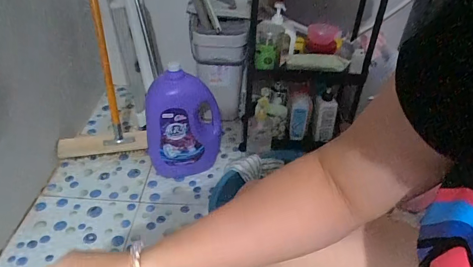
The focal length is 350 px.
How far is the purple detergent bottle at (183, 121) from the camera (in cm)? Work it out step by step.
Edges: (177, 63), (183, 177)
Actual span ~ 34.2 cm
Span in the image = sqrt((183 - 177)**2 + (177 - 63)**2) = 114 px
Distance from the camera = focal length * actual span / span in the image = 350 * 34.2 / 114 = 105.0 cm
